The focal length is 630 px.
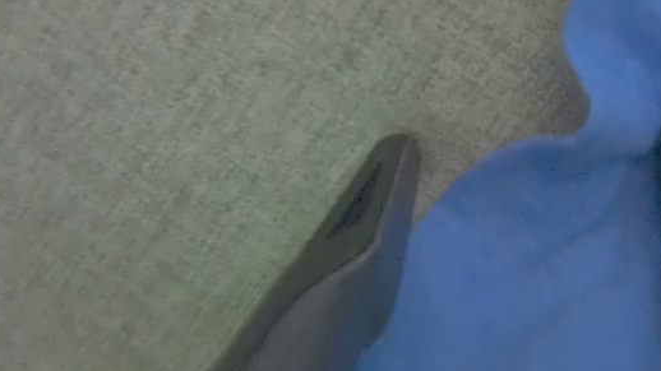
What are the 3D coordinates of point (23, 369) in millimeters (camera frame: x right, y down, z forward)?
(-51, 31, 129)

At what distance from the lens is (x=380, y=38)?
9.1cm

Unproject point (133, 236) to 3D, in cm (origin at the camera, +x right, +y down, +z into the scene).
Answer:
(-3.0, 0.8, 11.4)

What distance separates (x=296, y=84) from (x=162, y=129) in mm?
23

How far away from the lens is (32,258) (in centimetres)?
12.2

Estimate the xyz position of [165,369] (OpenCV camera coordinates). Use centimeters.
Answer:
(-2.6, 3.0, 11.9)

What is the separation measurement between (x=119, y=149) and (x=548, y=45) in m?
0.069

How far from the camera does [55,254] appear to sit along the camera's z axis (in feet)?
0.393

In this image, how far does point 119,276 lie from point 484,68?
69 mm

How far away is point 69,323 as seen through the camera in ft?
0.404

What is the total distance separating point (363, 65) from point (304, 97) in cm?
1.0

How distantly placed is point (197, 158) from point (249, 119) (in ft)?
0.036

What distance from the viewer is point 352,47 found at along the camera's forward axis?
93 millimetres

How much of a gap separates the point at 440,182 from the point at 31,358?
7.9cm

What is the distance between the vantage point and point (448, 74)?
0.091 m

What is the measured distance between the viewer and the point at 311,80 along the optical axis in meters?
0.096

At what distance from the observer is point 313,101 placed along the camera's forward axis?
0.097m

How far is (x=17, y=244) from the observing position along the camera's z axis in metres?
0.122
